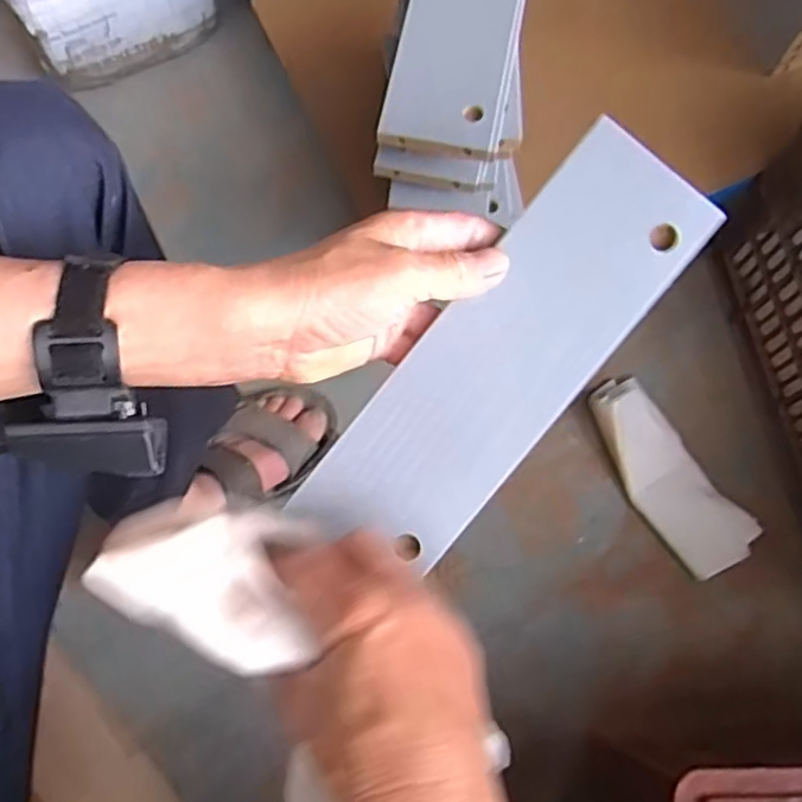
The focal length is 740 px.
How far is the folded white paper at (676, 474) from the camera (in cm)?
78.8
